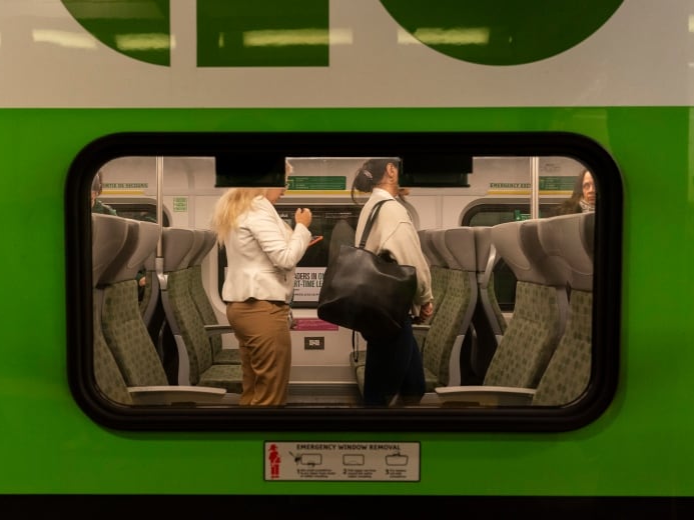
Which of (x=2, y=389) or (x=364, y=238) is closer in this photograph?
(x=2, y=389)

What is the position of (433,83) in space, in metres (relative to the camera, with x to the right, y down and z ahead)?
(0.19, -0.39, 1.42)

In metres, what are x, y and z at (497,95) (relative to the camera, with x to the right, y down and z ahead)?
(0.33, -0.37, 1.42)

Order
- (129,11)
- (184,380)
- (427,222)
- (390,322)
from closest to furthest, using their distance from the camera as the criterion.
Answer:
(129,11)
(390,322)
(184,380)
(427,222)

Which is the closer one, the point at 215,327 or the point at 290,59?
the point at 290,59

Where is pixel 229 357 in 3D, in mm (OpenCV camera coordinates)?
(-972, 810, 5258)

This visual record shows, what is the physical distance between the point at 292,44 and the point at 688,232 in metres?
0.97

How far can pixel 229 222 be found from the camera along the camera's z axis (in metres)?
2.87

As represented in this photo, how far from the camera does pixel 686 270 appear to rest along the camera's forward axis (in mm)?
1431

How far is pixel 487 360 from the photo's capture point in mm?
4492

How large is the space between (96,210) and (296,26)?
2.19 metres

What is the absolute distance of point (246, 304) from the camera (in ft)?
9.30

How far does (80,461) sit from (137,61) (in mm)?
913

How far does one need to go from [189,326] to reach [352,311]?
291 cm

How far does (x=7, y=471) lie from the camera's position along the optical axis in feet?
4.70

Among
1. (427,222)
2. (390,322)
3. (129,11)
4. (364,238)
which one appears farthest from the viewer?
(427,222)

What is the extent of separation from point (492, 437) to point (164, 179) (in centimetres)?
422

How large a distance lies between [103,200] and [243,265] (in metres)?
2.91

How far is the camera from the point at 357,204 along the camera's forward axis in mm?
5144

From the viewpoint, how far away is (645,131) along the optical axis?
4.66 feet

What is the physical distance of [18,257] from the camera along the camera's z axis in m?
1.41

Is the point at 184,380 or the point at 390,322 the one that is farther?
the point at 184,380

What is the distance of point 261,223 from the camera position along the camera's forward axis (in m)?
2.78
